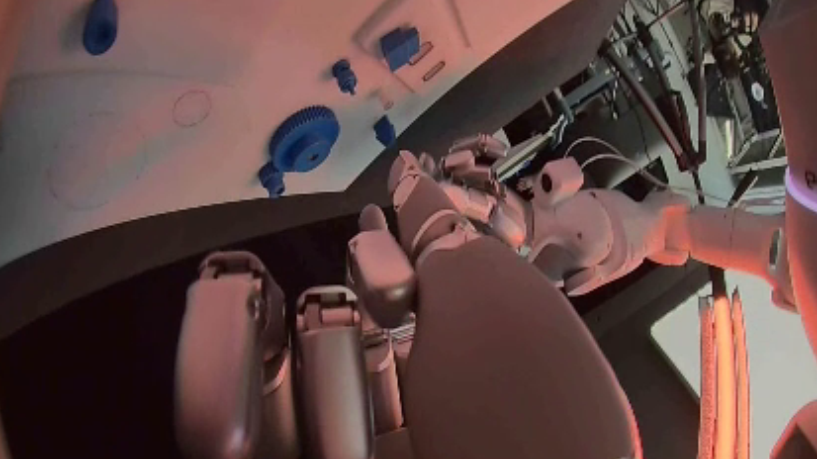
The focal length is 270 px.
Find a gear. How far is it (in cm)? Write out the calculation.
Pixel: (303, 143)
Edges: (276, 168), (334, 110)
Span in the image = sqrt((334 - 276)^2 + (168 - 110)^2) = 82 px
True span: about 6.1 cm
Distance = focal length * true span / span in the image = 270 * 6.1 / 82 = 20.1 cm
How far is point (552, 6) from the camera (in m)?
0.23
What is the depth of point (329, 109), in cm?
19.4
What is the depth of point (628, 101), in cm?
116.9
